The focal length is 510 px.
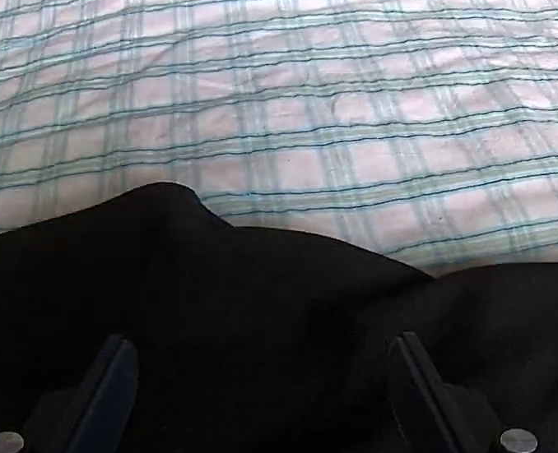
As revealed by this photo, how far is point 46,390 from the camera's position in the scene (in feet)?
0.475

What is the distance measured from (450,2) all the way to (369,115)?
130mm

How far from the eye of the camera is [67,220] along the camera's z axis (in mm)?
174

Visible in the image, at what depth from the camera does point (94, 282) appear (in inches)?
6.38

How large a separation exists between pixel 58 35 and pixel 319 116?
0.187 metres

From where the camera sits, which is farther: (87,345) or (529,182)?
(529,182)

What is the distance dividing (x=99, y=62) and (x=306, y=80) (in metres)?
0.123

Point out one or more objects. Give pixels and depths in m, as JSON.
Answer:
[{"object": "pants", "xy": [266, 321], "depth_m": 0.158}]

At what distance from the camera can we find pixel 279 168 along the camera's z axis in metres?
0.220

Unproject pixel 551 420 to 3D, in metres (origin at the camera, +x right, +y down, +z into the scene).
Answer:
(0.075, 0.053, 0.118)

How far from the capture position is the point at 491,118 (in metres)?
0.234

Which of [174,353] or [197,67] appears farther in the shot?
[197,67]

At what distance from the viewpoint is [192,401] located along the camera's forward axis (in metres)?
0.145

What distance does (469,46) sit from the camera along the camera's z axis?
0.888ft

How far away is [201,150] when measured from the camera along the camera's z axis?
0.229 m

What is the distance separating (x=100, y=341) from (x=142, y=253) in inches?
1.29

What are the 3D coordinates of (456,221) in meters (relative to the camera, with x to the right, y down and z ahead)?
(0.073, -0.002, 0.200)

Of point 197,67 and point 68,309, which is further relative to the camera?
point 197,67
